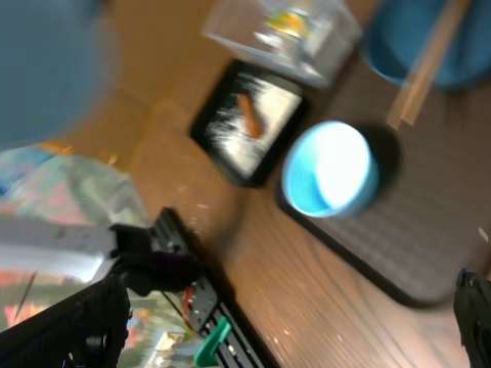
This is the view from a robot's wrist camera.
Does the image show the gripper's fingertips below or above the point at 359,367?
Above
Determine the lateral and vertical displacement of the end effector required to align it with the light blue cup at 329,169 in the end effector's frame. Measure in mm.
Right by 59 mm, then down by 100 mm
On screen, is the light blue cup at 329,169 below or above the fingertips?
Above
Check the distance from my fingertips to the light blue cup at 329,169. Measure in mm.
Approximately 366 mm
